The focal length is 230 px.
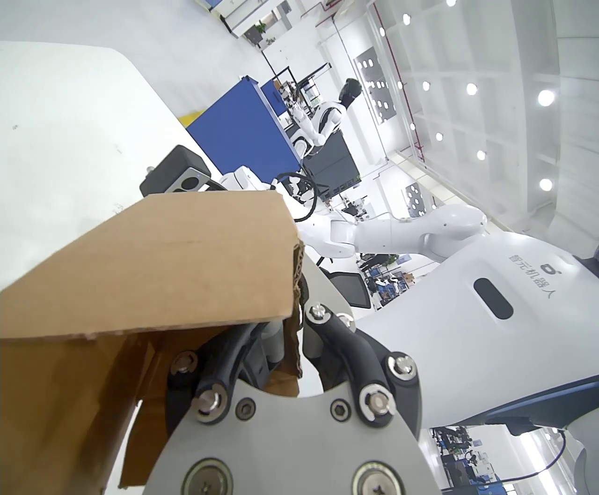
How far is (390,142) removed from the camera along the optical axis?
20.503 feet

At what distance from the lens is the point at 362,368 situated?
6.8cm

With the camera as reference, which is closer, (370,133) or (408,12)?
(408,12)

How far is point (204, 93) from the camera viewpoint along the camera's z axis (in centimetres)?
274.0

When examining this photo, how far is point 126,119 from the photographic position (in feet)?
1.505

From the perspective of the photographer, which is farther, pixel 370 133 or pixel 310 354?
pixel 370 133

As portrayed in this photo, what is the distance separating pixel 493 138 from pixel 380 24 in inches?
148.74

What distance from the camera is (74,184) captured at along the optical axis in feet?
1.028

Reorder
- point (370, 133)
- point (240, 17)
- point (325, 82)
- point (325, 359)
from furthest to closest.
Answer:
point (370, 133) → point (325, 82) → point (240, 17) → point (325, 359)

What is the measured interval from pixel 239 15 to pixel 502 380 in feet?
23.151

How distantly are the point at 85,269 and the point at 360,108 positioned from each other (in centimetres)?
730.8

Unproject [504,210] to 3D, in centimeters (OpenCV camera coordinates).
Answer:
(455.1, -90.9, 452.3)

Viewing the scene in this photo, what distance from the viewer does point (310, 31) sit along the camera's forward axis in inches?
198.79

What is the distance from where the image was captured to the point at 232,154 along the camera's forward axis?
147.8 centimetres

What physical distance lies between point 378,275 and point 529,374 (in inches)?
232.57

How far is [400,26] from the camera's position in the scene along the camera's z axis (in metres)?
4.374

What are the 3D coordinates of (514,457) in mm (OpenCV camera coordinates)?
(4055, 3711, 3442)

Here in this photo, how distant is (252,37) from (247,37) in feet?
0.501

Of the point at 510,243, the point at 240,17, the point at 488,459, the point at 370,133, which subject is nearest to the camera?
the point at 510,243

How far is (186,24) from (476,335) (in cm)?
494.8

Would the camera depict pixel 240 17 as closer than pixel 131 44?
No

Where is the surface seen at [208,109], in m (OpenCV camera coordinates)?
(-0.508, -0.880, 1.342)

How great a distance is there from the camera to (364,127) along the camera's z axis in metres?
6.123
